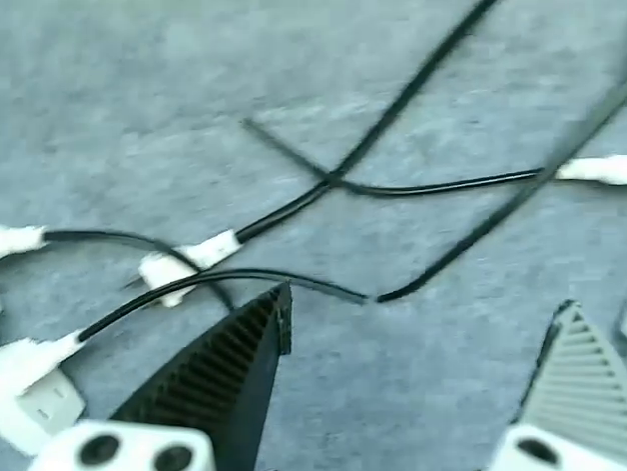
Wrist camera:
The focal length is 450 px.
30 centimeters: is pixel (444, 248) farther than that from the camera? Reply YES or NO. NO
the depth at pixel (385, 50)? Answer in cm. 16.0
How far is pixel (317, 162) from me, looking through this camera? Answer in cm. 17.8
Let me know the depth of pixel (42, 51). Answer in cm. 16.2
What is the distance between the camera and pixel (368, 421)? Answer in cm. 24.0
Please tell me the depth of pixel (34, 272) as seen from the camera. Answer in cm. 20.2
Estimate the distance between the camera and pixel (381, 392). Answer in cm. 23.0
Distance, pixel (381, 392) to pixel (368, 421)? Answer in cm. 2.2
